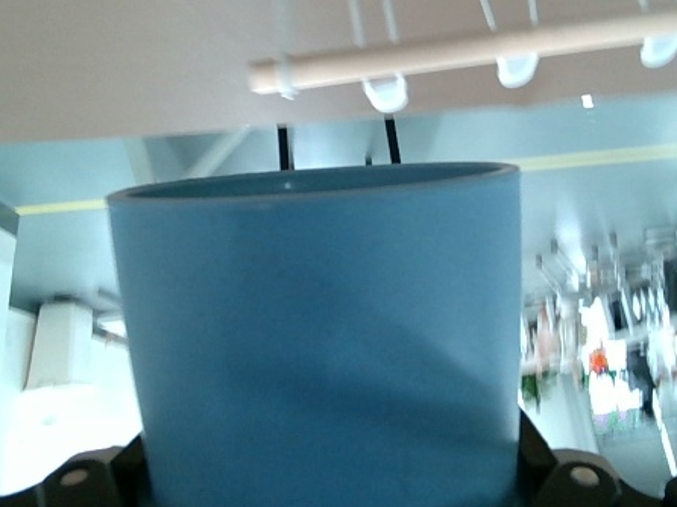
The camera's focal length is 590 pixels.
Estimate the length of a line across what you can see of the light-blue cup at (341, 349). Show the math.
True size: about 6.5 cm
Endpoints: (131, 352), (520, 347)
Apparent size = sqrt((520 - 131)^2 + (352 - 347)^2) = 389 px
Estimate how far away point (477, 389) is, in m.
0.094
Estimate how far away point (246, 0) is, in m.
0.453
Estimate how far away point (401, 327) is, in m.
0.085
